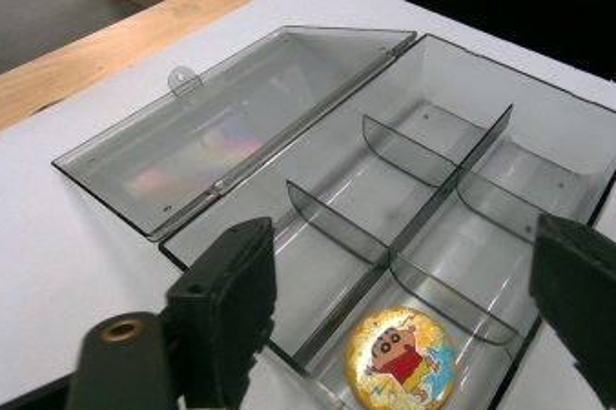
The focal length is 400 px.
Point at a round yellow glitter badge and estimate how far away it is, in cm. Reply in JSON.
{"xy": [401, 367], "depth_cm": 15.3}
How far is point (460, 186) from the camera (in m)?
0.200
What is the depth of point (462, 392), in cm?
15.6
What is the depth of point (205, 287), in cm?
6.5
